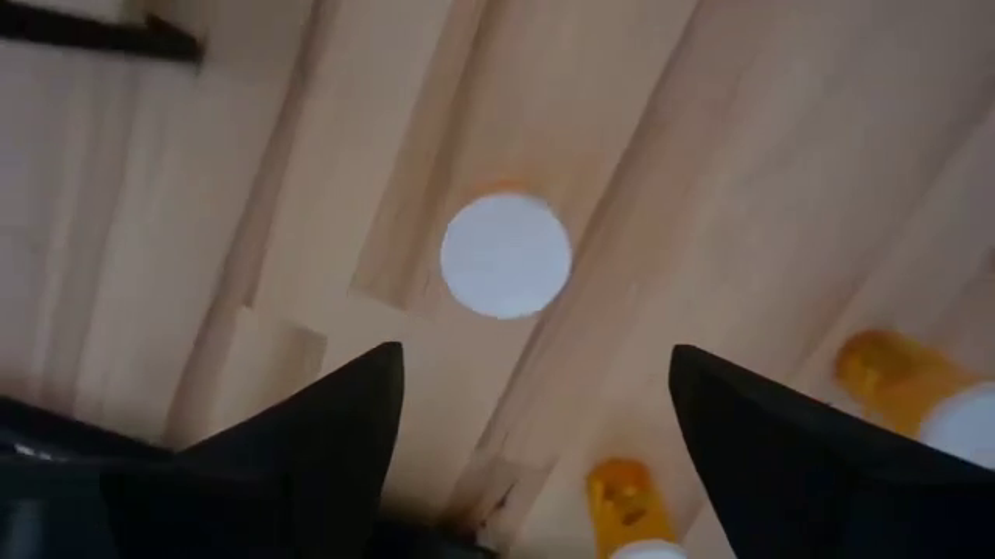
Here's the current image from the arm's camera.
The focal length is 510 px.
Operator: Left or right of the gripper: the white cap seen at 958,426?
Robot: right
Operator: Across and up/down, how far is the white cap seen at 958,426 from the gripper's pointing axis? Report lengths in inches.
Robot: 6.8 in right and 2.6 in down
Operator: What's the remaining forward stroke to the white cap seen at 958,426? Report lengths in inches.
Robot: 2.8 in
